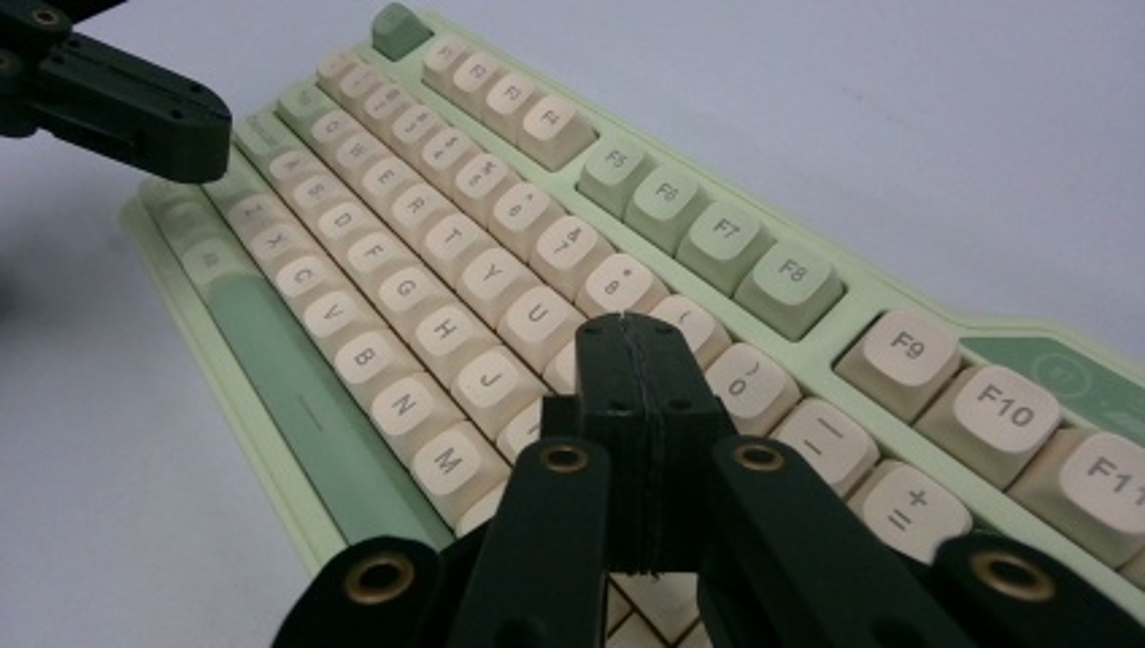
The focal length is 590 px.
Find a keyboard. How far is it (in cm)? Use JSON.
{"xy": [444, 211], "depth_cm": 16.9}
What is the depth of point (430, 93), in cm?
20.6
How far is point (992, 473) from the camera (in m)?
0.11
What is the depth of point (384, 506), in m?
0.12
